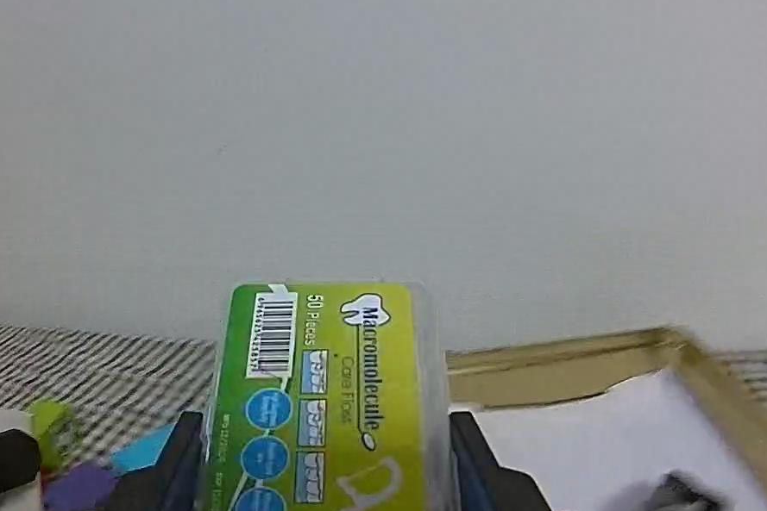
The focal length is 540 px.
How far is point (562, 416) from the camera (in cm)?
27.1
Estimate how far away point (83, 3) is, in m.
0.367
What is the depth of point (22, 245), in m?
0.498
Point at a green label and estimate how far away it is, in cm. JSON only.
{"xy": [314, 489], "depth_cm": 9.9}
